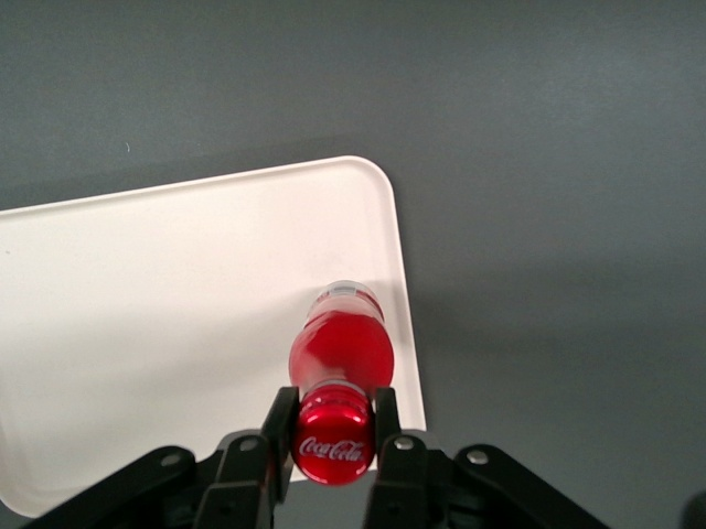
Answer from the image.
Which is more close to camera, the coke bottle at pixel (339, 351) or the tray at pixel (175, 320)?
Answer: coke bottle
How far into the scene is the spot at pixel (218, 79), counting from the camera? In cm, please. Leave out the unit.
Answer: 29.2
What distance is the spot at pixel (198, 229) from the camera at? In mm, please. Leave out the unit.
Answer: 305
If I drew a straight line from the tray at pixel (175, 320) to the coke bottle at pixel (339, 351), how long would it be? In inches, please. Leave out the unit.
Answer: 8.1
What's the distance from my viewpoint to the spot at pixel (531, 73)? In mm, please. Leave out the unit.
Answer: 299
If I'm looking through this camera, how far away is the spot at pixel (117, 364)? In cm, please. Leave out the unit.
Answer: 32.6
